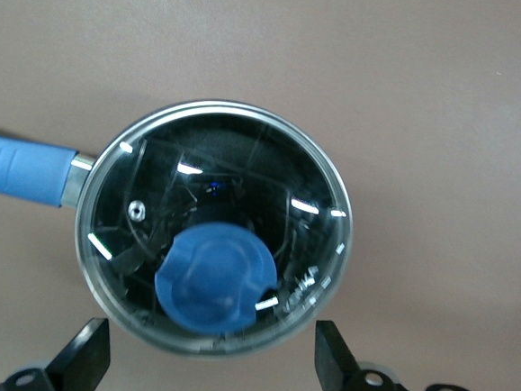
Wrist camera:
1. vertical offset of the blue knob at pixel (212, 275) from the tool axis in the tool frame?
Up 0.9 in.
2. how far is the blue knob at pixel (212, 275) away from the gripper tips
0.9 in.
